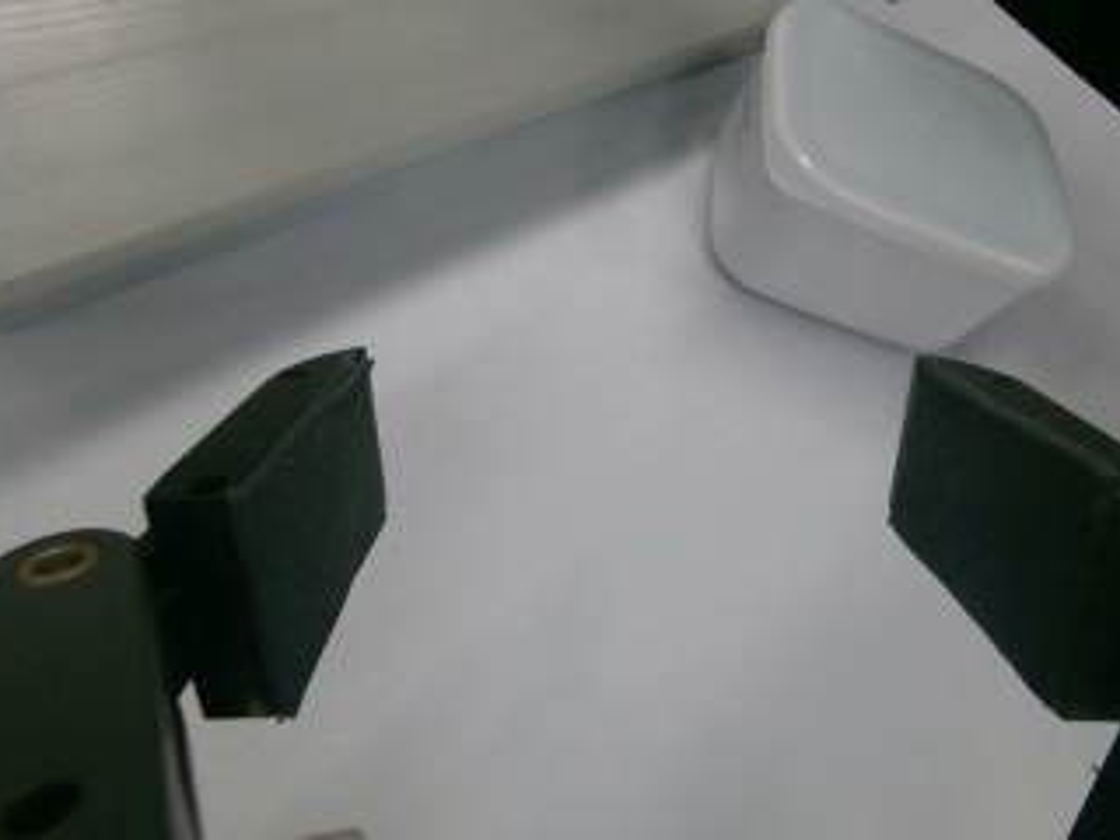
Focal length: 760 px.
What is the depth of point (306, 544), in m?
0.085
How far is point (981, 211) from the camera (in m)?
0.263
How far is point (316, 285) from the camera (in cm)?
24.2
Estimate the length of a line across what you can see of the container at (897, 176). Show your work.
Actual span ≈ 12.1 cm
Opposite edges: (837, 325), (955, 59)
Span in pixels = √((955 − 837)² + (325 − 59)²) = 291 px
